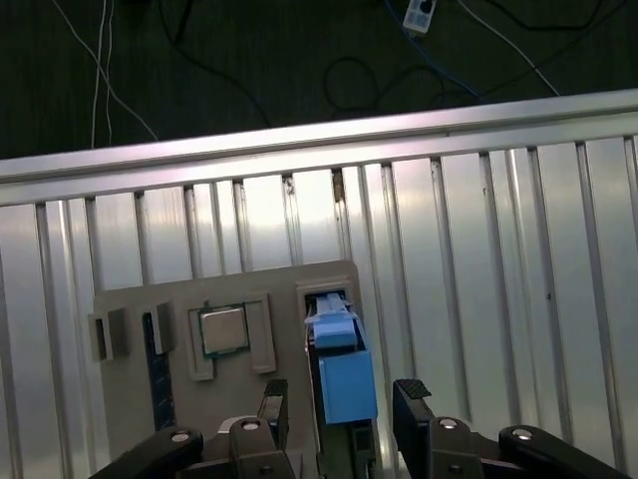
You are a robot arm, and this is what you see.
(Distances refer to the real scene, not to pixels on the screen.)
line length the spot at pixel (81,181) to the spot at pixel (375,38) = 1.08 meters
measured depth of the spot at pixel (375,38) = 1.17 meters
sensor-to-spot at pixel (198,209) distance = 0.32 meters
